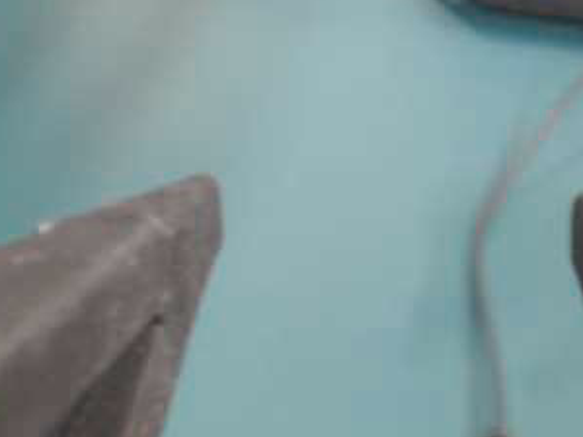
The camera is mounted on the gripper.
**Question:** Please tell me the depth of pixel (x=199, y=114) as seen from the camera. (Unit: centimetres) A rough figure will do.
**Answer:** 61 cm

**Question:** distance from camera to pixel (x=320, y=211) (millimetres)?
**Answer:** 559 mm

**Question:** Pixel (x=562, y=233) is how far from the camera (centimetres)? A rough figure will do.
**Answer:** 55 cm

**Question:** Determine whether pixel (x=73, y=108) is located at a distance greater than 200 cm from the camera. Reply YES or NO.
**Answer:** NO

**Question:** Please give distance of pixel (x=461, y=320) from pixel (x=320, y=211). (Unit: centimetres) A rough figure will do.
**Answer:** 9 cm

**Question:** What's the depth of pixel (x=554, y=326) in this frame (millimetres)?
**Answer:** 509 mm

